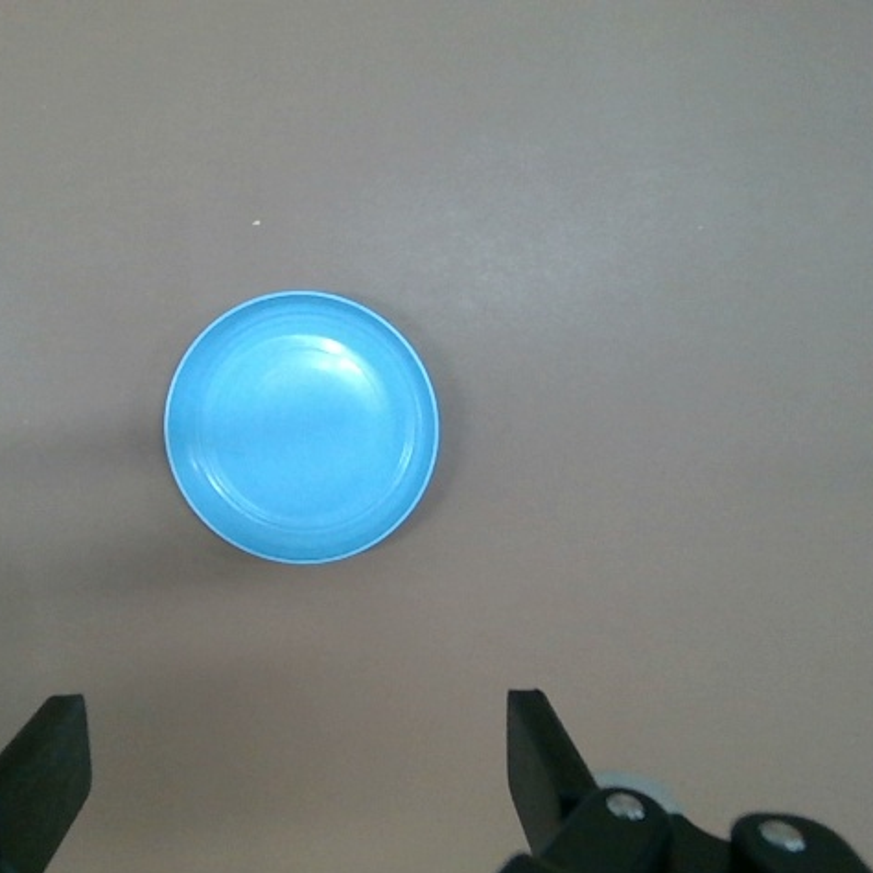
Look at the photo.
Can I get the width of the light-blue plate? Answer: 0.197 m
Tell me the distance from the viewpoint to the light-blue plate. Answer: 0.526 m
